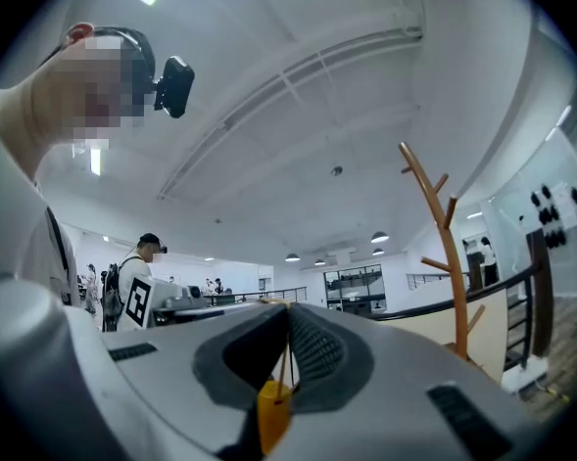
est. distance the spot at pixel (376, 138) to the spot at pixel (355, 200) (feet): 7
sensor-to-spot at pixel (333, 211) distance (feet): 15
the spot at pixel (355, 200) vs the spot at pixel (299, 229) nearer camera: spot at pixel (355, 200)
